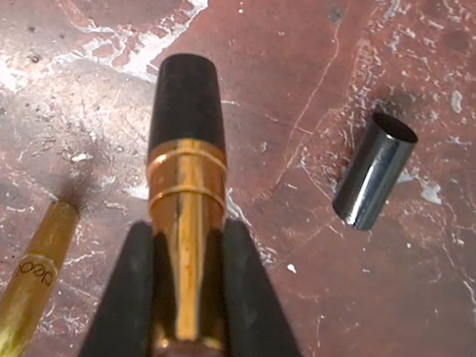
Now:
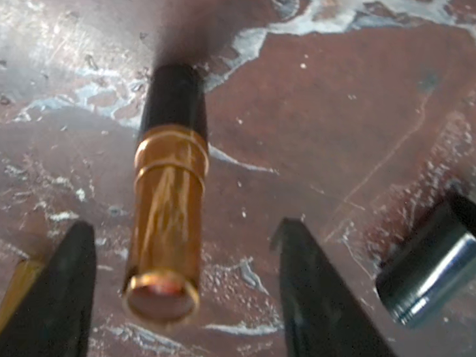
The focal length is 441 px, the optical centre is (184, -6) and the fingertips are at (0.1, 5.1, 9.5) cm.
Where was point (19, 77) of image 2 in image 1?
[45, 39]
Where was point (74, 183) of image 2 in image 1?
[87, 126]
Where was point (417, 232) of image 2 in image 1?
[357, 150]
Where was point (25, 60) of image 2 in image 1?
[48, 24]
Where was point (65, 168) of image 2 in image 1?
[80, 113]
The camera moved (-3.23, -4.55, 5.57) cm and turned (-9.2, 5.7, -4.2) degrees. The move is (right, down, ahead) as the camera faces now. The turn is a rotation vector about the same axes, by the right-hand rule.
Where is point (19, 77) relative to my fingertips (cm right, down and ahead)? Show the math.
In image 1: (45, 39)
Lens distortion: small
Without the rotation = (45, 39) rotated by (9.2, -5.7, 4.2) degrees = (-5, -44)
Disparity in y = -44 - 77 = -121 px
Pixels from centre = -44 - (-6) = -38 px
Depth = (focal length * move down - pixels from centre * move ahead) / disparity = (441 * (-4.55) - (-38) * 5.57) / (-121) = (-2006.55 - (-211.66)) / (-121) = -1794.89 / (-121) = 14.8 cm
Right of the camera: about -5.6 cm
Down from the camera: about 2.6 cm
Offset = (right, down, depth) - fingertips = (-5.6, 2.6, 14.8) - (0.1, 5.1, 9.5) = (-5.7, -2.5, 5.3) cm
Would closing now pinch that exact spot? no
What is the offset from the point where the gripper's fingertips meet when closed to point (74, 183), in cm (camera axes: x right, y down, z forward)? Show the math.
In image 1: (87, 126)
Lens distortion: small
Without the rotation = (87, 126) rotated by (9.2, -5.7, 4.2) degrees = (37, 45)
Disparity in y = 45 - 183 = -138 px
Pixels from centre = 45 - (-6) = 51 px
Depth = (focal length * move down - pixels from centre * move ahead) / disparity = (441 * (-4.55) - 51 * 5.57) / (-138) = (-2006.55 - 284.07) / (-138) = -2290.62 / (-138) = 16.6 cm
Right of the camera: about -4.1 cm
Down from the camera: about 6.6 cm
Offset = (right, down, depth) - fingertips = (-4.1, 6.6, 16.6) - (0.1, 5.1, 9.5) = (-4.2, 1.5, 7.1) cm
Would closing now pinch that exact spot? no
